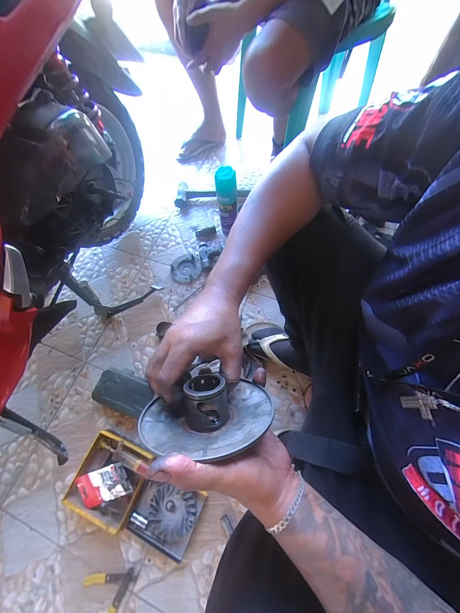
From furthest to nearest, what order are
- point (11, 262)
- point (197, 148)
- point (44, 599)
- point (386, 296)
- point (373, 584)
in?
point (197, 148)
point (44, 599)
point (11, 262)
point (386, 296)
point (373, 584)

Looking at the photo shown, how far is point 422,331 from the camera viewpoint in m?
0.24

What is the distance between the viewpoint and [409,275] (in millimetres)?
238

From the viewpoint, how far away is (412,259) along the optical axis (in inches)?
9.01

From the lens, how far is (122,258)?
0.93 metres

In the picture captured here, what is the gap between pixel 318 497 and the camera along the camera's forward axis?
0.24 metres

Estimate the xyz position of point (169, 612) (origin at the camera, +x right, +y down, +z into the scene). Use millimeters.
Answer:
(-134, 677, 552)

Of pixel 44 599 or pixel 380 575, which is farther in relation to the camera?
pixel 44 599

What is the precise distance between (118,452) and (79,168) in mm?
694

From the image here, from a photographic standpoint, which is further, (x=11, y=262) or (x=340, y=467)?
(x=11, y=262)

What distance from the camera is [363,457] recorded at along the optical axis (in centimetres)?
28.8

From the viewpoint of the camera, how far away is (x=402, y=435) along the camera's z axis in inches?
10.89

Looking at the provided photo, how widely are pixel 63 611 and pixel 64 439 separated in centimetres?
35.6

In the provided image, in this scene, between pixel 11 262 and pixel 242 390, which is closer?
pixel 242 390

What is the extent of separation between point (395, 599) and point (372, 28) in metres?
1.11

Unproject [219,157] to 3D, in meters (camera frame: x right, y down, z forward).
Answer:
(-0.050, -0.690, 1.159)

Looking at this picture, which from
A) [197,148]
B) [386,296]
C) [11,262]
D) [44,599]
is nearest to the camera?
[386,296]

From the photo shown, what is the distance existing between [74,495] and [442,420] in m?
0.79

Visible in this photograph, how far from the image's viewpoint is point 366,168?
25.3cm

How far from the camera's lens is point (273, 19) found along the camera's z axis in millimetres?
559

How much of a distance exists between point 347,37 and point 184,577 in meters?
1.35

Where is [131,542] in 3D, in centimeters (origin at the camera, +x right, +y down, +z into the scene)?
(-23.7, 56.6, 59.9)

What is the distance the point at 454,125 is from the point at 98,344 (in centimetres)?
88.7
